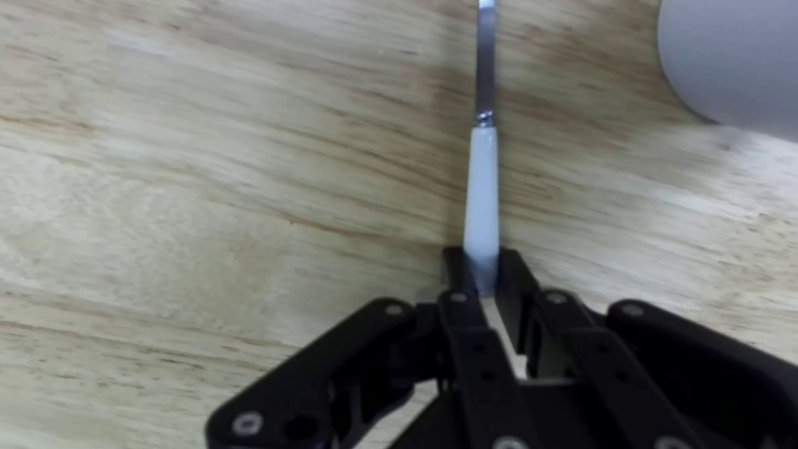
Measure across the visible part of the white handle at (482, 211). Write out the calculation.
True span: about 1.1 cm
Endpoints: (466, 211), (498, 211)
Span in the image = 498 - 466 = 32 px
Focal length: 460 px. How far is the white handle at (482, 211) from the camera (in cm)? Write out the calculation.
Distance from the camera = focal length * true span / span in the image = 460 * 1.1 / 32 = 15.8 cm
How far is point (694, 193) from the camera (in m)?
0.166
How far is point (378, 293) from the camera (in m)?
0.175
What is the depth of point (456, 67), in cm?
14.8
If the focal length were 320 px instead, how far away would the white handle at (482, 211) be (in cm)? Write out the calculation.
Distance from the camera = focal length * true span / span in the image = 320 * 1.1 / 32 = 11.0 cm
